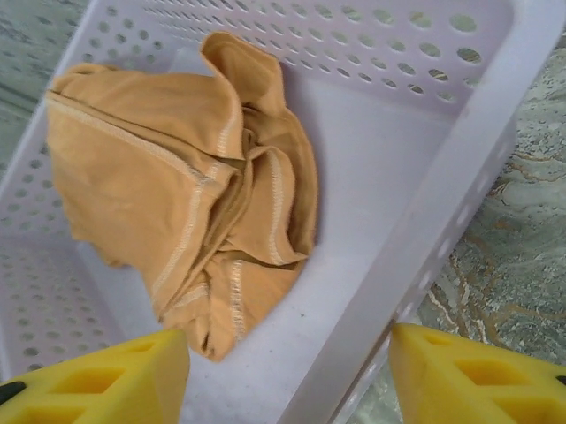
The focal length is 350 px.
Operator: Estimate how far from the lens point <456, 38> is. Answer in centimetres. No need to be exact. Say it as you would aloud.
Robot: Twelve centimetres.
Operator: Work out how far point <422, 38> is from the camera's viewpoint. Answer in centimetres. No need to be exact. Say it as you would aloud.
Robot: Thirteen centimetres.
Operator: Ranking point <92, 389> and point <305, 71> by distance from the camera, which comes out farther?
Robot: Point <305, 71>.
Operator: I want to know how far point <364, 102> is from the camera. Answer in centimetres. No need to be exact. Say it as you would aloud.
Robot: Twenty centimetres.
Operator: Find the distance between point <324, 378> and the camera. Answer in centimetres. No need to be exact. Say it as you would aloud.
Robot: Nine centimetres.
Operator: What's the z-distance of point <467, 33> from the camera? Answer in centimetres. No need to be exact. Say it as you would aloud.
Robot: Eleven centimetres.
